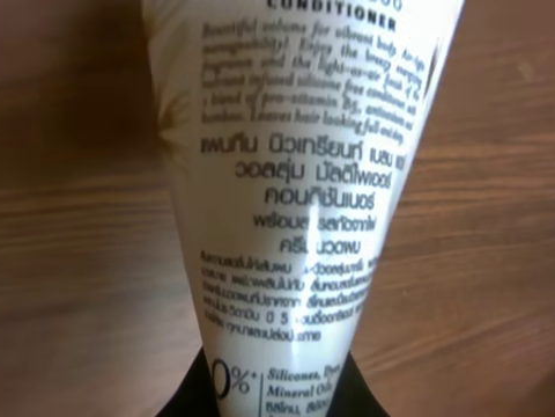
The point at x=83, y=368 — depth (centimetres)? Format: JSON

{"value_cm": 24}

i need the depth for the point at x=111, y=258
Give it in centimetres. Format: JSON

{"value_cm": 22}

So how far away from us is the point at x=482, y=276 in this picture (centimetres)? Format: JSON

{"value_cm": 32}

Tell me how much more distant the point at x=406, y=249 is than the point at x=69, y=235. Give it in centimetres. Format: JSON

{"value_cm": 8}

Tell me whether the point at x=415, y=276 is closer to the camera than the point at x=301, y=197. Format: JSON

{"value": false}

